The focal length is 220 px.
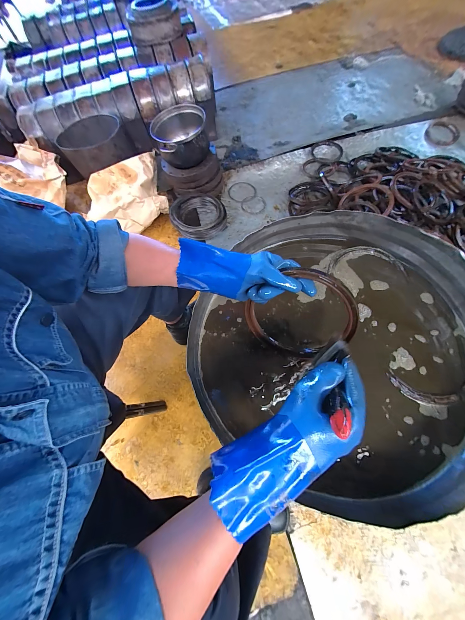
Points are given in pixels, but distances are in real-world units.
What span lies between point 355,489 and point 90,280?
0.544m

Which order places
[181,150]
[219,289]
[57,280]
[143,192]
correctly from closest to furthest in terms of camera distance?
1. [57,280]
2. [219,289]
3. [181,150]
4. [143,192]

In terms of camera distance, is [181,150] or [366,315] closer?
[366,315]

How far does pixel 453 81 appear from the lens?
1429mm

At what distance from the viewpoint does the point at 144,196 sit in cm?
89.2

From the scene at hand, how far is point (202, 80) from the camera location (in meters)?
1.025

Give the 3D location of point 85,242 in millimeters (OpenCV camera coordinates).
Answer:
(-200, -91, 296)

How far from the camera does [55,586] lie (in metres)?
0.157

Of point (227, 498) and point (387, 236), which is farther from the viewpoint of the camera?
point (387, 236)

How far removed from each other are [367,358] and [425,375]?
10.9cm

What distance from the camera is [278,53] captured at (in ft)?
4.769

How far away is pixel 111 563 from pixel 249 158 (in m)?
1.325

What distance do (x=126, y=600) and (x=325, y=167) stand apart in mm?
1350

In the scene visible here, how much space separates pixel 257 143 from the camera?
1154mm

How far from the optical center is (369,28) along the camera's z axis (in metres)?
1.689

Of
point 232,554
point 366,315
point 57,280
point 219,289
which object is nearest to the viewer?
point 232,554

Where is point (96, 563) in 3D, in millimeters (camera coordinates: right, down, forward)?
(-136, 252, 216)

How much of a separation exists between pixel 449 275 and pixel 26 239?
2.310 ft

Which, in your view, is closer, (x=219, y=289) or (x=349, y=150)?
(x=219, y=289)

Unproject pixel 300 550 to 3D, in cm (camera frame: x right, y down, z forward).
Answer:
(17.3, 61.7, 55.5)

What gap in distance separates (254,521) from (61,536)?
172mm

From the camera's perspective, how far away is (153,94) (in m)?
1.024

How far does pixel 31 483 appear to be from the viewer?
0.163m
